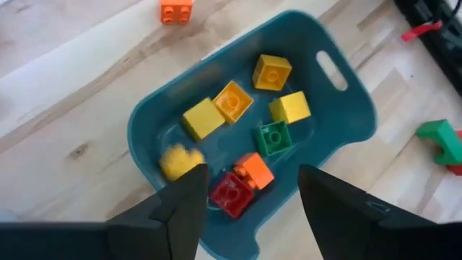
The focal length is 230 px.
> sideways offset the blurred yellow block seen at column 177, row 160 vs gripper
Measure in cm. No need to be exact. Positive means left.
6
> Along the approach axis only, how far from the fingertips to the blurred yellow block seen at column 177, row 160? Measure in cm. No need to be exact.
9
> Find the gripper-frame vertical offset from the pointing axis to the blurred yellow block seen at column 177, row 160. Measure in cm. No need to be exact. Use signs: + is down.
4
